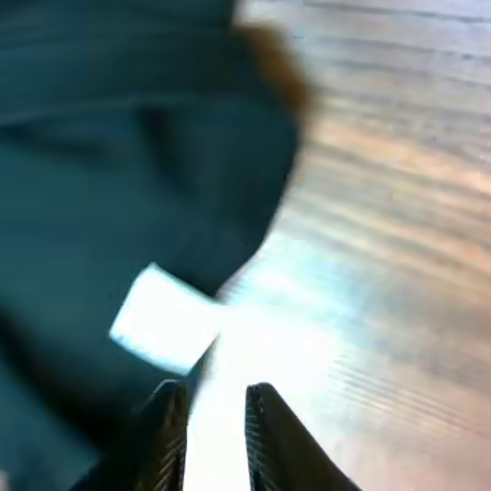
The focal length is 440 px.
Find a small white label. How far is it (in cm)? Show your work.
Pixel: (165, 329)
Edge pixels: (127, 298), (207, 347)
Size in pixels = √((207 − 127)² + (347 − 298)²) = 94 px
Actual size ≈ 4.2 cm
Distance = focal length × actual size ÷ size in pixels = 440 × 4.2 ÷ 94 = 19.7 cm
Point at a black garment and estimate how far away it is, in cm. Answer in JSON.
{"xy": [64, 131], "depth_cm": 16.4}
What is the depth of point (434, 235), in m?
0.153
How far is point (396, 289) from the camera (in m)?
0.165
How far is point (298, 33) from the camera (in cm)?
13.9
